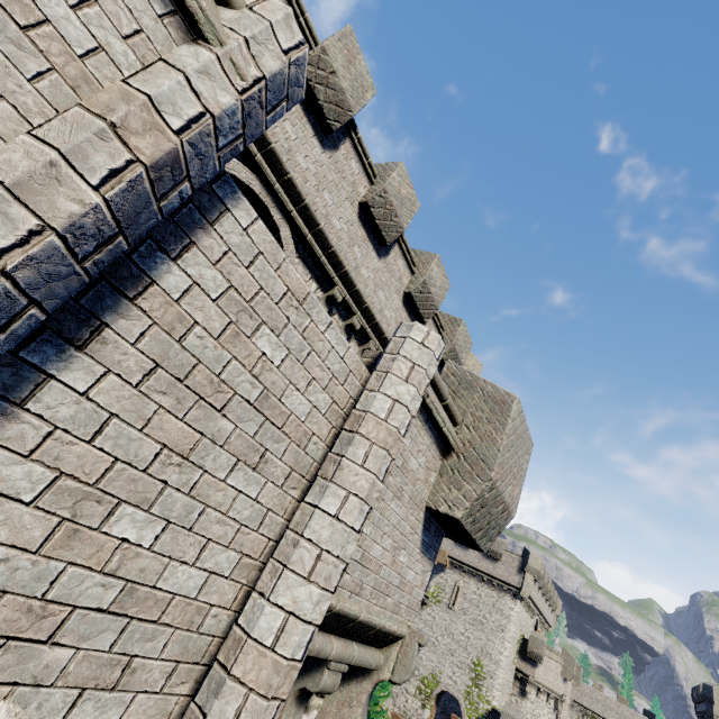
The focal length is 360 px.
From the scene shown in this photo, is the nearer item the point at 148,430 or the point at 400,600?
the point at 148,430

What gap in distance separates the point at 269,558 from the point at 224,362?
176cm

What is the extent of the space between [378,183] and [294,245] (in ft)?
9.85

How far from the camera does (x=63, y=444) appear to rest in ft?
6.37

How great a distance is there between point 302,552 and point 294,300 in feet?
6.78

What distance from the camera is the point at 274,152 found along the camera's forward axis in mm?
7039

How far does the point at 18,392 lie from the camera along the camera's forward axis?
1.79 metres

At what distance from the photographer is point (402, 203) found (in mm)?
9688

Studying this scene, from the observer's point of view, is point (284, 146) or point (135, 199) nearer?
point (135, 199)

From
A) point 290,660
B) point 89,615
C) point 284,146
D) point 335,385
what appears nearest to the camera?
point 89,615

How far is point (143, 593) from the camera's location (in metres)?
2.32

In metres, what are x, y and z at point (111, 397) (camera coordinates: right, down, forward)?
(-1.45, 0.22, 2.10)

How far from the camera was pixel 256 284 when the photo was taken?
110 inches

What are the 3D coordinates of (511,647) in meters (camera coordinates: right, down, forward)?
(13.71, 25.95, 32.38)

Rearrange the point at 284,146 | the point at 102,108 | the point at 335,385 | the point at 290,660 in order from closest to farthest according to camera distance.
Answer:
the point at 102,108 < the point at 290,660 < the point at 335,385 < the point at 284,146

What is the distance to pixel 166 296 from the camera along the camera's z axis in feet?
7.50

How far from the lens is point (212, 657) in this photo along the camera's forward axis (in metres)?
2.75

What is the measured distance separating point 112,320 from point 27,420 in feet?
2.11

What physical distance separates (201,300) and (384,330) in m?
8.06

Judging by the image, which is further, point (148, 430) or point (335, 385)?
point (335, 385)

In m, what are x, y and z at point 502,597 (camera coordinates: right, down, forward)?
(13.72, 22.76, 34.44)

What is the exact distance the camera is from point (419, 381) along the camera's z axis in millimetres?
3746

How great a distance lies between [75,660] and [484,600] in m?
41.7
